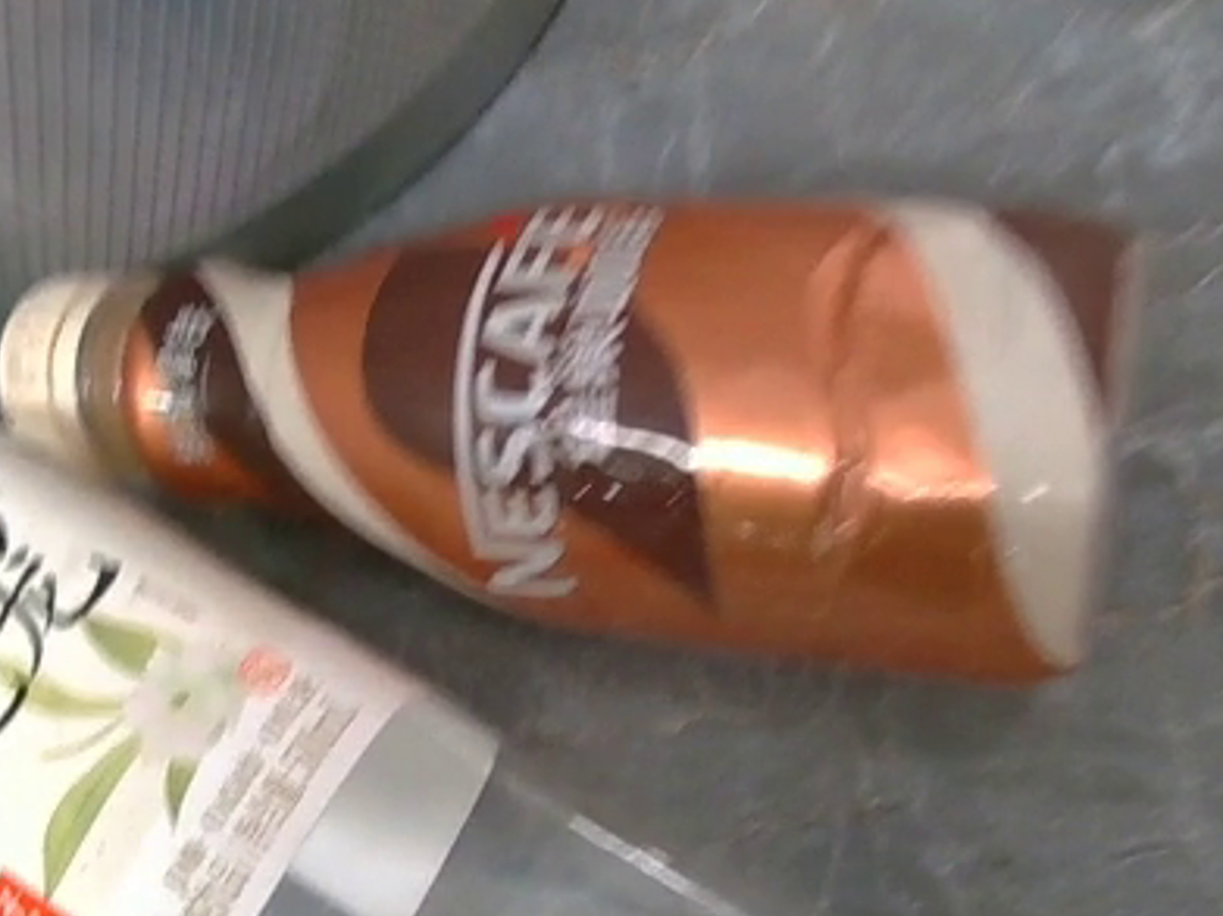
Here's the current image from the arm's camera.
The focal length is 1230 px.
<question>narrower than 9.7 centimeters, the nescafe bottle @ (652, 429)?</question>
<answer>Yes.</answer>
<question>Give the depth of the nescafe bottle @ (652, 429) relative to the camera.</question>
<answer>Approx. 13.8 centimeters.</answer>
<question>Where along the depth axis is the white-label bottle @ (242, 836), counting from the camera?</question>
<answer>Approx. 14.4 centimeters.</answer>
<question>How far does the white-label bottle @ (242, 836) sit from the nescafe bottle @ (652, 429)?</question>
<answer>Approx. 6.8 centimeters.</answer>
